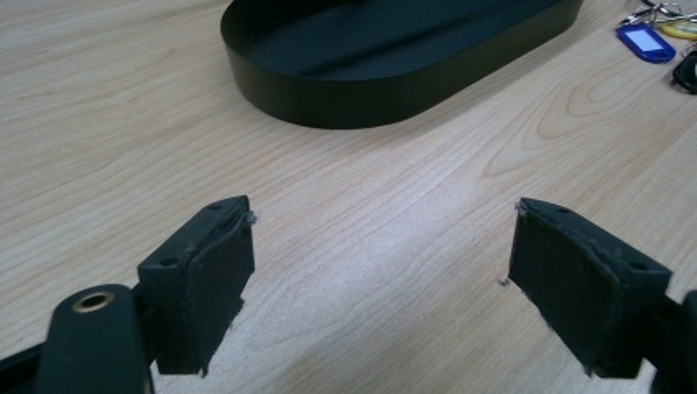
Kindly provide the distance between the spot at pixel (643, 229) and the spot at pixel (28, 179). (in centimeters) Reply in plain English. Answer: About 29.1 cm.
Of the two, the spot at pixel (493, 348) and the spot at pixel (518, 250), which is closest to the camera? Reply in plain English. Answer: It's the spot at pixel (518, 250).
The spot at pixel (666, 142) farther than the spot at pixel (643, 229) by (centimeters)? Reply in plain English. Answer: The spot at pixel (666, 142) is farther by 3.4 cm.
